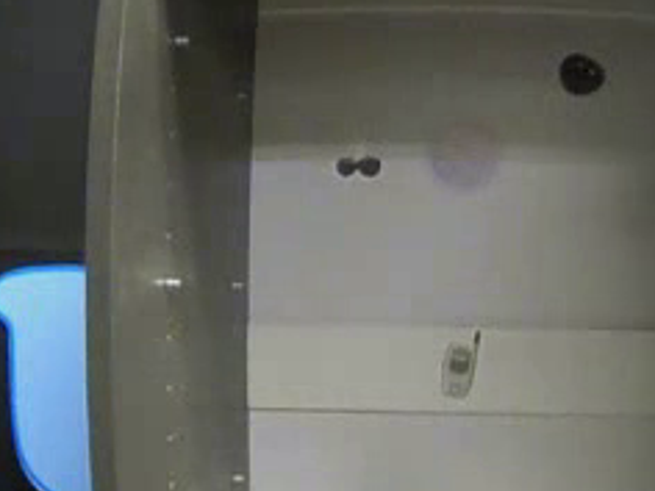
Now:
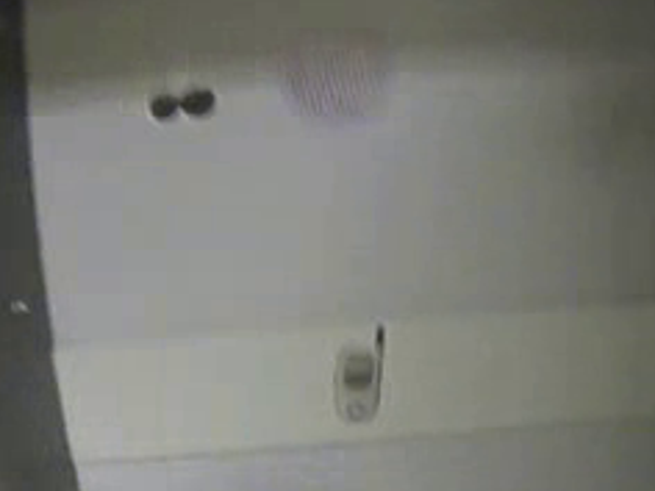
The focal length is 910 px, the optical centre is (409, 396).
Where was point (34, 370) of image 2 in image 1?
[235, 334]
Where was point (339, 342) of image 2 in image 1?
[448, 340]
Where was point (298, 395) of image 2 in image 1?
[414, 374]
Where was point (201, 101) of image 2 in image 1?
[371, 165]
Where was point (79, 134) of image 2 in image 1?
[284, 178]
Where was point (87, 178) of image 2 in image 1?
[286, 209]
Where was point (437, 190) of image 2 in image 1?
[528, 239]
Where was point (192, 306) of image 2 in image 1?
[350, 305]
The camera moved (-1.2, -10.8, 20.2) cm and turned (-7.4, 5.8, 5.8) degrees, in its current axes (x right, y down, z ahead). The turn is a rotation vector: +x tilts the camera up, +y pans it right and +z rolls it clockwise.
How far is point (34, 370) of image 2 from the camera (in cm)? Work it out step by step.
In image 1: (235, 334)
Lens distortion: too large to triangulate
Depth by eye ~ 45.7 cm
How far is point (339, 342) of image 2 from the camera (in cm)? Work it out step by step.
In image 1: (448, 340)
Lens distortion: too large to triangulate
Depth by eye ~ 50.4 cm
